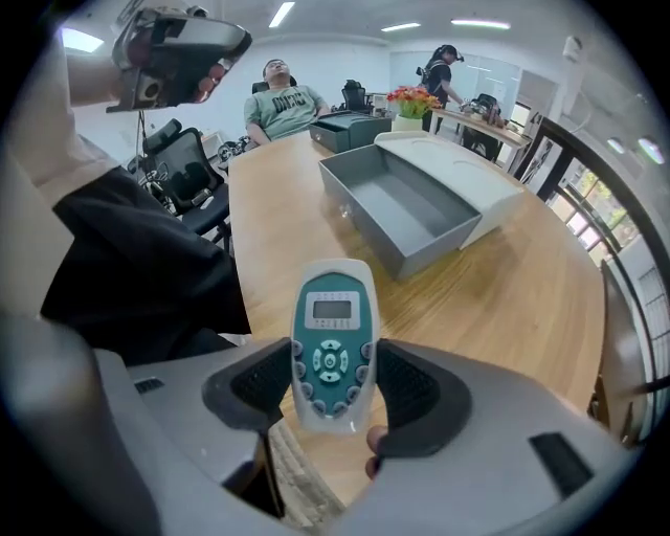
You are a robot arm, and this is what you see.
The grey drawer at 403,215 and the surface at 373,170 sit about 0.137m from each other.
The depth of the grey drawer at 403,215 is 0.228m.
Seen from the camera, the surface at 364,247 lies at a depth of 0.210m.
The surface at 335,251 is more remote from the camera than the surface at 260,338 by 0.053m.
The z-distance from the camera to the surface at 298,180 is 0.329m.
Going straight from the surface at 407,366 to the surface at 335,251 covers 0.167m.
The surface at 373,170 has a depth from the camera of 0.292m.
The surface at 210,168 is at a depth of 0.978m.
